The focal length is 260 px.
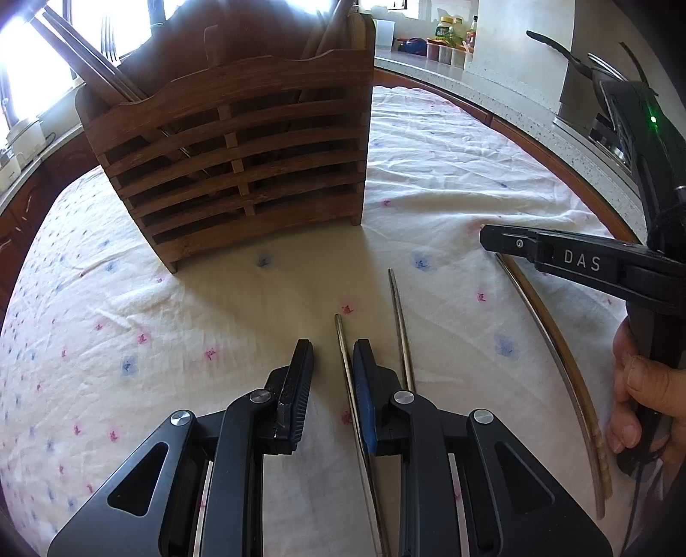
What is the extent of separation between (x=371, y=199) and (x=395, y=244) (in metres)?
0.05

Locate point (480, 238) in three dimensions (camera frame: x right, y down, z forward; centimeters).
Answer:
(10.6, -3.0, 16.4)

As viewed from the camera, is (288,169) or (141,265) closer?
(288,169)

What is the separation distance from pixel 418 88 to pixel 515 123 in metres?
0.24

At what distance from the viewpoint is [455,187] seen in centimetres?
21.0

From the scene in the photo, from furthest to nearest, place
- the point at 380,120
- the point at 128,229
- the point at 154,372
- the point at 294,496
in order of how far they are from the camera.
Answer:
the point at 380,120
the point at 128,229
the point at 154,372
the point at 294,496

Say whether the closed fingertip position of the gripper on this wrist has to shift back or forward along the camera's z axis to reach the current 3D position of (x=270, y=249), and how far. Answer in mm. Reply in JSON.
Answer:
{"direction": "forward", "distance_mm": 37}

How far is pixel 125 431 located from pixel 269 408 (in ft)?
0.34

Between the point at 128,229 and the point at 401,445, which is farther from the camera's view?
the point at 128,229

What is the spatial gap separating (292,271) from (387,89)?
46.1cm

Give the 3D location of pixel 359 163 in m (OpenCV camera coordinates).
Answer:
(0.017, -0.069, 0.144)

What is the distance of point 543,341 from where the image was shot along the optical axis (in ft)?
0.40

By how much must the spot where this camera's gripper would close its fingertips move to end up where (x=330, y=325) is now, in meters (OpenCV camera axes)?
(0.001, -0.012, 0.006)

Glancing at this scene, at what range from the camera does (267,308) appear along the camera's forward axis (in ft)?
0.47

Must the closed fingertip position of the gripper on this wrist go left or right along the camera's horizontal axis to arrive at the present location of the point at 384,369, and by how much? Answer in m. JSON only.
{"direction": "right", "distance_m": 0.021}

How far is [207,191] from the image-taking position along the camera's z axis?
0.13 m

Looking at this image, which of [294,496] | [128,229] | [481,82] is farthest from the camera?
[481,82]

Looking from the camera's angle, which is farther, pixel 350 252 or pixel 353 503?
pixel 350 252

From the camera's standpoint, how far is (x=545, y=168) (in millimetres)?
264

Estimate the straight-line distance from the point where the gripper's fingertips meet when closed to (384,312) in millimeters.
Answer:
36

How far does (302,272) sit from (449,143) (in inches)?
10.14

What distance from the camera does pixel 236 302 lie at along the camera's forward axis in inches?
5.69

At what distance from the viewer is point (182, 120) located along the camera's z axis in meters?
0.09

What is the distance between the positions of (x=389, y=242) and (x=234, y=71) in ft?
0.45

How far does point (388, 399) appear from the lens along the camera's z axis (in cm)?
7.8

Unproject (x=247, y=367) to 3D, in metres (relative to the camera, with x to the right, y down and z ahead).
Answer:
(-0.041, 0.043, 0.122)

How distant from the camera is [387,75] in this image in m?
0.55
